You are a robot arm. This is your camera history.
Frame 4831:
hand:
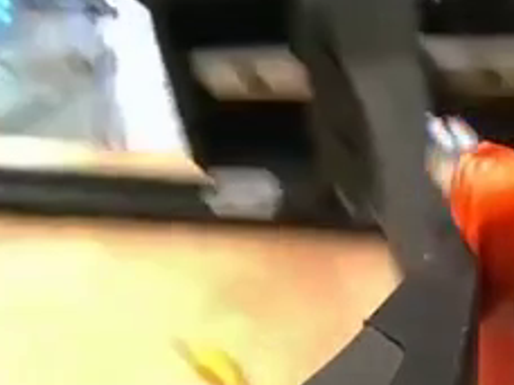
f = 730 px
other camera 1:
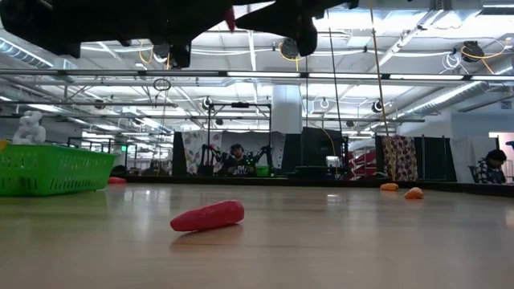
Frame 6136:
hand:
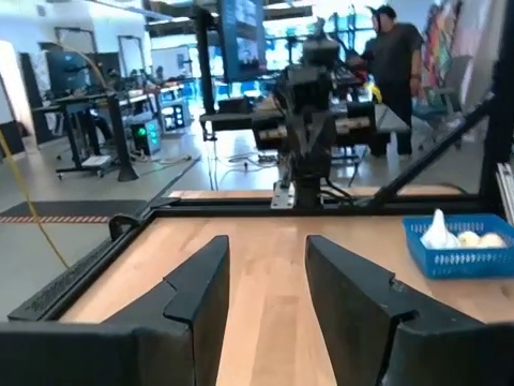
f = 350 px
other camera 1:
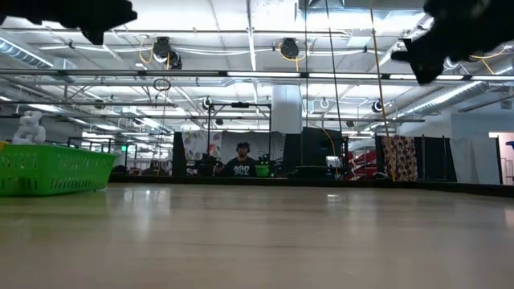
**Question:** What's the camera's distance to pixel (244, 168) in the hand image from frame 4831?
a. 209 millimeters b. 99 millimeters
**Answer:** a

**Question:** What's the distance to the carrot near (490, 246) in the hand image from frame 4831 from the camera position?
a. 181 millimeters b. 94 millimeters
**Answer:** b

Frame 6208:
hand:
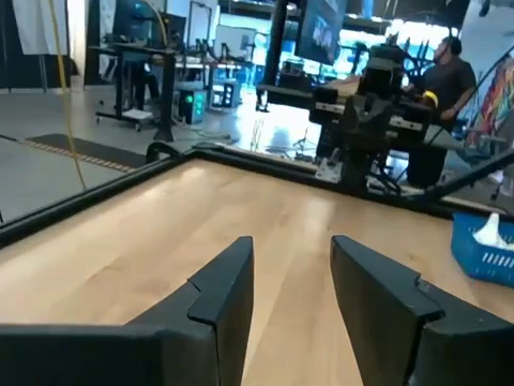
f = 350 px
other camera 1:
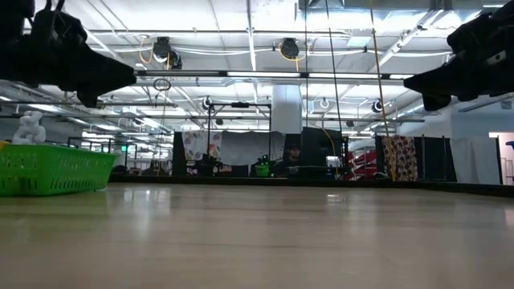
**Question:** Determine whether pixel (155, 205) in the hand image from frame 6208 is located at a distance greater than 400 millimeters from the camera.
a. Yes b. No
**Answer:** a

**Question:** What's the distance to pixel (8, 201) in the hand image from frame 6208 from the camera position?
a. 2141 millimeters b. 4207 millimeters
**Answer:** a

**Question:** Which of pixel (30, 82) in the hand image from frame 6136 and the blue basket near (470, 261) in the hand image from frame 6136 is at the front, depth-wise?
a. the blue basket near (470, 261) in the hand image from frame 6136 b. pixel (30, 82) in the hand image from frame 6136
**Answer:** a

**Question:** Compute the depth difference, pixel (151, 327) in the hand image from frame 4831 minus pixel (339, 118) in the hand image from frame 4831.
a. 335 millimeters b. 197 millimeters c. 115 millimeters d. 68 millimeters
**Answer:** a

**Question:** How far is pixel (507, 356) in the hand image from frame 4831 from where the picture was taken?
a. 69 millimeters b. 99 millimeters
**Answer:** b

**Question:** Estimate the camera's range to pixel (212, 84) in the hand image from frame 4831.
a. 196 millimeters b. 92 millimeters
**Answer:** a

